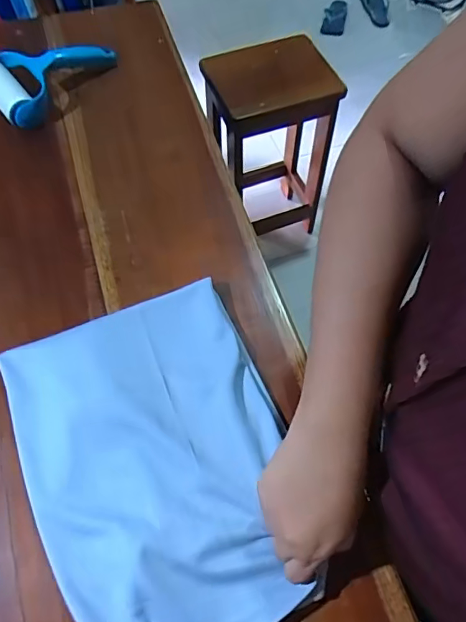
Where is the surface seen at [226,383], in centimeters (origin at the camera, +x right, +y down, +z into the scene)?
(-0.6, 7.2, 49.1)

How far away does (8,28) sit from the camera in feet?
2.657

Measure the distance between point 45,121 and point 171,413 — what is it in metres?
0.461

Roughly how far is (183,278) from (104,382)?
0.518 feet

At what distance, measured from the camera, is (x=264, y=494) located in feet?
1.233

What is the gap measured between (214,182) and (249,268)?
136 mm

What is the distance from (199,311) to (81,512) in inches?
8.70

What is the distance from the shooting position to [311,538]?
356 mm

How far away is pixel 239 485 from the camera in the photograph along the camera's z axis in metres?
0.445

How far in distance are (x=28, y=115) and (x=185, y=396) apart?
0.456 meters

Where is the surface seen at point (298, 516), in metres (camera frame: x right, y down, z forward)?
(0.049, 0.152, 0.360)

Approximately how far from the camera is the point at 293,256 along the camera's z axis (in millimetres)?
1623

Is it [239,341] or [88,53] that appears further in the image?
[88,53]

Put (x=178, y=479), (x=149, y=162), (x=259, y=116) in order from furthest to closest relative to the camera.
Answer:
(x=259, y=116), (x=149, y=162), (x=178, y=479)

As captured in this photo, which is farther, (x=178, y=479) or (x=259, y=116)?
(x=259, y=116)

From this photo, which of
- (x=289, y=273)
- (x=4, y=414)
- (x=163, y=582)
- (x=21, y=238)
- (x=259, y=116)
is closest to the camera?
(x=163, y=582)

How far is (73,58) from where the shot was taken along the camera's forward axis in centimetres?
70.7

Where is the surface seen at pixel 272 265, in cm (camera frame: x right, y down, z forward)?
(12.9, -14.7, 160.1)

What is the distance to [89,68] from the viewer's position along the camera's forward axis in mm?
730

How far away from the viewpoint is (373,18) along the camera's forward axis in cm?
228.3

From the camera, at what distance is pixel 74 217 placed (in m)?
0.610

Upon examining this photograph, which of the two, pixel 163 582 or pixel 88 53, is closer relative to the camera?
pixel 163 582

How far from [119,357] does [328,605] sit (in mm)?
292
